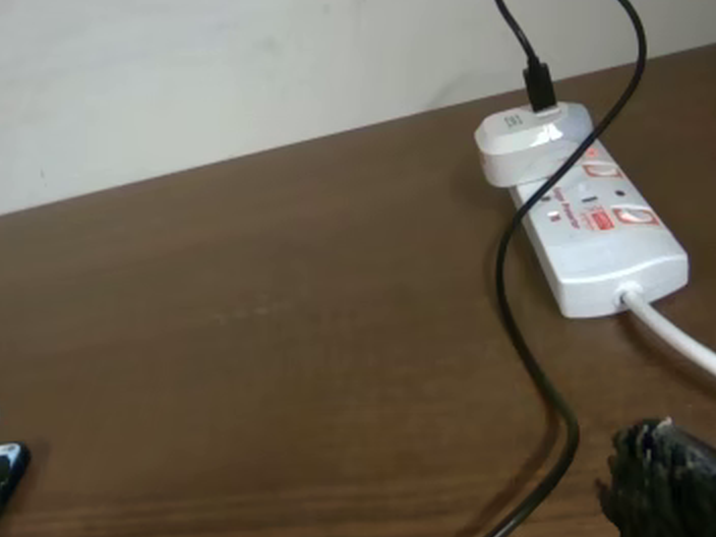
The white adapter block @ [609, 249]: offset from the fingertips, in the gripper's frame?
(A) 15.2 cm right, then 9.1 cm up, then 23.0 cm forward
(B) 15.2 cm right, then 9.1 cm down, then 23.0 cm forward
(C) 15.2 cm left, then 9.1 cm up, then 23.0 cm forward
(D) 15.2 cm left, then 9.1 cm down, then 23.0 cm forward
(B) 15.2 cm right, then 9.1 cm down, then 23.0 cm forward
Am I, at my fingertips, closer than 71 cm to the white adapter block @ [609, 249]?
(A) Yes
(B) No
(A) Yes
